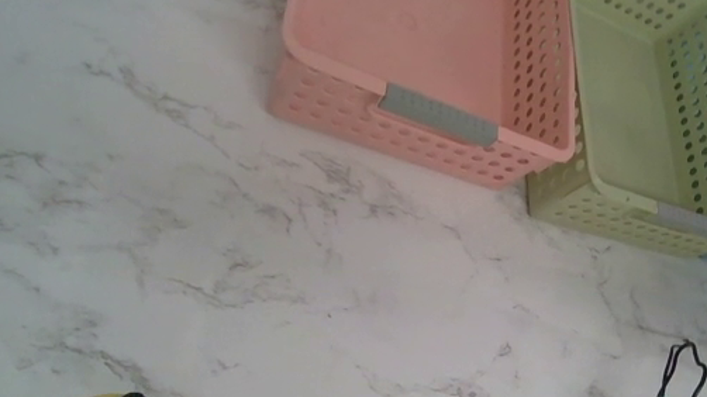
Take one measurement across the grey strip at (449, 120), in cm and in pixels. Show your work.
True size ≈ 7.8 cm
Edges: (384, 95), (496, 139)
Size in the image = sqrt((496 - 384)^2 + (139 - 95)^2) = 120 px
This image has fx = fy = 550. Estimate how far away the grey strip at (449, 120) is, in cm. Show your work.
Distance from the camera = focal length * true size / size in the image = 550 * 7.8 / 120 = 35.8 cm
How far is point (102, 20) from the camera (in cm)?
34.7
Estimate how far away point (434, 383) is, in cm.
37.1
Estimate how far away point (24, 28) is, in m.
0.324
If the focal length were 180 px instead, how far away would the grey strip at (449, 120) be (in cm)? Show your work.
Distance from the camera = focal length * true size / size in the image = 180 * 7.8 / 120 = 11.7 cm
